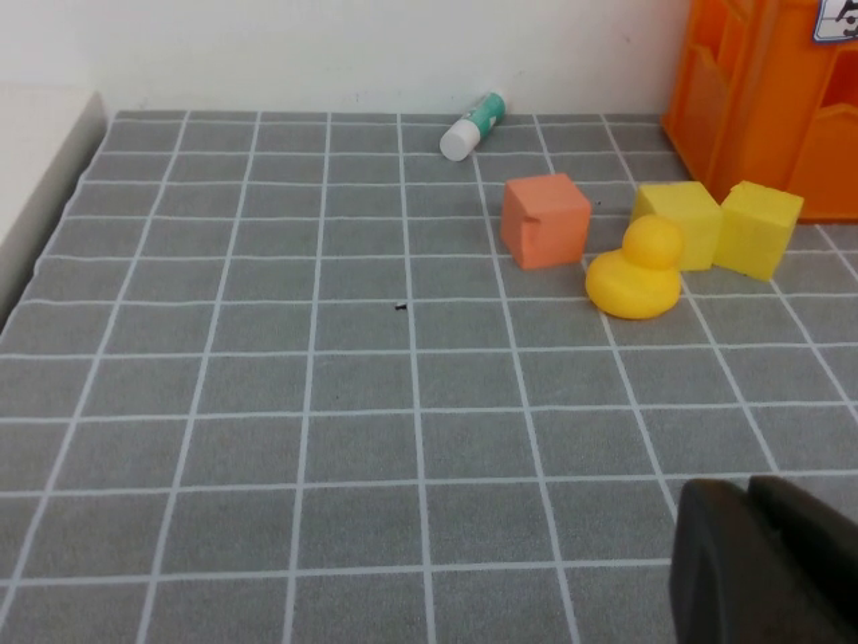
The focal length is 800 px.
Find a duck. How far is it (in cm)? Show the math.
Pixel: (633, 282)
Edge pixels: (630, 319), (636, 219)
Size in pixels = sqrt((636 - 630)**2 + (319 - 219)**2) = 100 px
Actual size ~ 5.0 cm
Depth = focal length * actual size / size in pixels = 800 * 5.0 / 100 = 40.0 cm
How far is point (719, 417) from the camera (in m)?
0.357
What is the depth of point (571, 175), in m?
0.523
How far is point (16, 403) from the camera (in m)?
0.357
